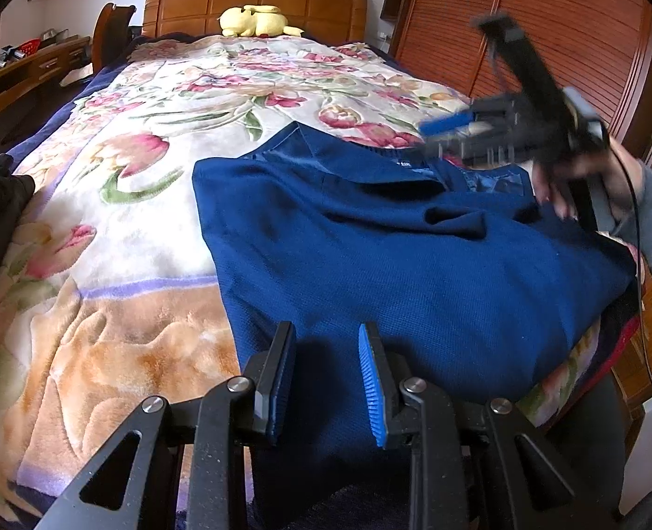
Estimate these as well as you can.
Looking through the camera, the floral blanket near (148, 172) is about 285 millimetres away.
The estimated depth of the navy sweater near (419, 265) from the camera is 179 millimetres.
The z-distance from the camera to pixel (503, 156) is 155 millimetres.
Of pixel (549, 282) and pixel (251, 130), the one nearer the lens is pixel (549, 282).
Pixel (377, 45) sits 1606 millimetres from the camera.
